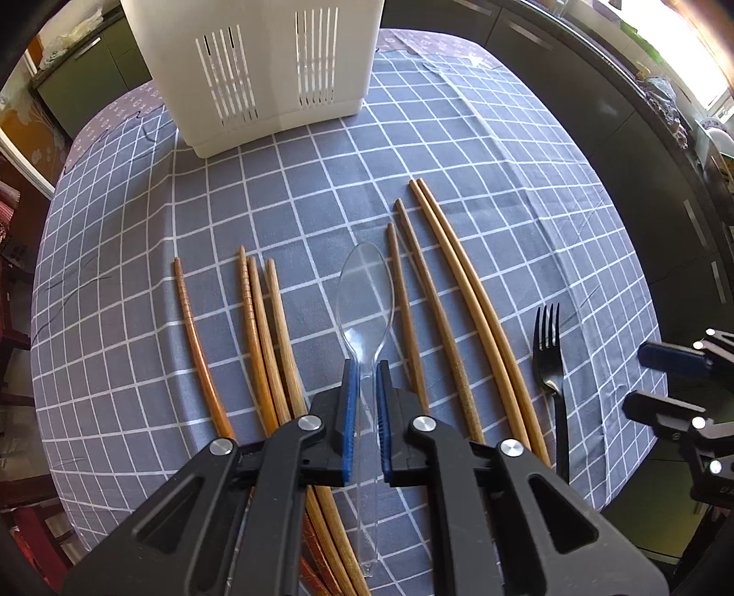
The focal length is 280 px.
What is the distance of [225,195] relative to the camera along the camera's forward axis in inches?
6.10

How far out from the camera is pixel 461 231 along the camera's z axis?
6.45 inches

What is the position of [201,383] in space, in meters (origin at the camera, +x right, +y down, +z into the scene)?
(-0.085, 0.043, 0.125)

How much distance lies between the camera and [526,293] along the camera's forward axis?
6.23 inches

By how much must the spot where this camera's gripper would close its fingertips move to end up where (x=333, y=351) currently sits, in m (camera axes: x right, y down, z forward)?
(-0.015, -0.009, 0.008)

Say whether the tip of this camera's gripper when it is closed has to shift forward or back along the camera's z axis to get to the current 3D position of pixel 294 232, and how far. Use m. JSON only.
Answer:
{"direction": "forward", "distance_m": 0.022}

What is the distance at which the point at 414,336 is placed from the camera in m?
0.142

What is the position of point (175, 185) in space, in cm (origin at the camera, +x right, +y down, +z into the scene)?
(-13.3, -8.1, 15.4)

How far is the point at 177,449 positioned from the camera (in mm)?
114

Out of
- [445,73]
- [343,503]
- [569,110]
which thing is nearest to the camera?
[343,503]

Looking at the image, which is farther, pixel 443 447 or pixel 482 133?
pixel 482 133

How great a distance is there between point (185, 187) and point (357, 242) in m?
0.127

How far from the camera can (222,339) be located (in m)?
0.134

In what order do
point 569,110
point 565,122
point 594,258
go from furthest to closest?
point 565,122, point 569,110, point 594,258

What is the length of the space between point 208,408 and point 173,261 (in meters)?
0.088

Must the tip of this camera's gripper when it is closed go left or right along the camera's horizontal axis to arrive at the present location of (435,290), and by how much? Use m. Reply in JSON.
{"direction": "right", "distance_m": 0.038}

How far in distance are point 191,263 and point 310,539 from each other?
169 mm

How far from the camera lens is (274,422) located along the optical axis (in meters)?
0.122

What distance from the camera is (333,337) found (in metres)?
0.140

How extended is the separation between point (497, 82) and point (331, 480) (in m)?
0.384

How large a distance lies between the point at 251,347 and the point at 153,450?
0.307ft

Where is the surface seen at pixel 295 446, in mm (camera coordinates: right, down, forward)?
(-18, 38, 65)

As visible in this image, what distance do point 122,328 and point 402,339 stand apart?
6.71 inches

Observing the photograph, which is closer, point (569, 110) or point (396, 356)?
point (396, 356)

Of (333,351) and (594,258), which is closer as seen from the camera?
(333,351)

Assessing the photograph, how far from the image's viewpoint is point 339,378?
136 millimetres

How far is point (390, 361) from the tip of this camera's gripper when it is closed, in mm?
16
